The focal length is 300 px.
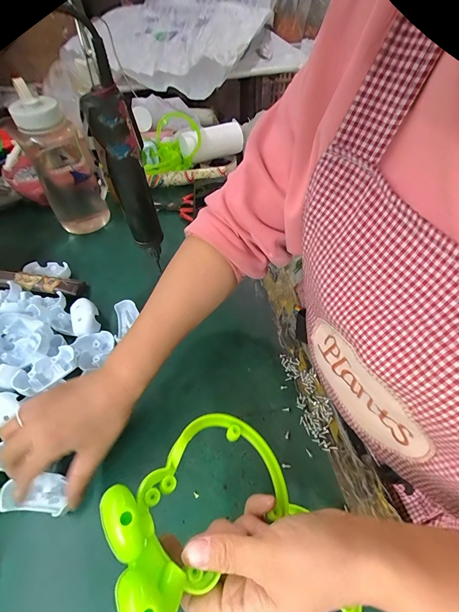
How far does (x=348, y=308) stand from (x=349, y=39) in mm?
178

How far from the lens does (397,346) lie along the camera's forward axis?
19.3cm

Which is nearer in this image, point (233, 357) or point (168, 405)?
point (168, 405)

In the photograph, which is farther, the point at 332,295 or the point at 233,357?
the point at 233,357

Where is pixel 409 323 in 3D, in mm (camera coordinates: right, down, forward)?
(114, 11, 189)

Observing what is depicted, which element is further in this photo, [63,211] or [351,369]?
[63,211]

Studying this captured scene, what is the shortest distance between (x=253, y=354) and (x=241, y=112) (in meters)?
1.140

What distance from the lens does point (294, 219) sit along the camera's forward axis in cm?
27.0

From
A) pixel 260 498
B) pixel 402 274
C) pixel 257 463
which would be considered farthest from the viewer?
pixel 257 463

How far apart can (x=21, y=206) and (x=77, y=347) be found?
0.349 metres

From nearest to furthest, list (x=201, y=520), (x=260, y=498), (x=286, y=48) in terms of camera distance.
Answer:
(x=260, y=498)
(x=201, y=520)
(x=286, y=48)

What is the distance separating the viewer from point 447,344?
16.8 cm

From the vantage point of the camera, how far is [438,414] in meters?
0.180

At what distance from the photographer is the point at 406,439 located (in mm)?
229

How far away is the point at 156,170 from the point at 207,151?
146 millimetres

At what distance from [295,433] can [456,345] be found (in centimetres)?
21.7

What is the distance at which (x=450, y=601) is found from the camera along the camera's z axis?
0.153 m

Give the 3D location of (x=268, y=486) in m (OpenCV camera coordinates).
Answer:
(0.039, 0.183, 0.303)

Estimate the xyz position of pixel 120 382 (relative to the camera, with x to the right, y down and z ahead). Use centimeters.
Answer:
(-10.3, 7.2, 28.2)

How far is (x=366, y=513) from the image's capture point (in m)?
0.289

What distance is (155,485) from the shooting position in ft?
0.662

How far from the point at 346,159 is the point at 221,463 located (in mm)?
307

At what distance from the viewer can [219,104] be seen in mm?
1132
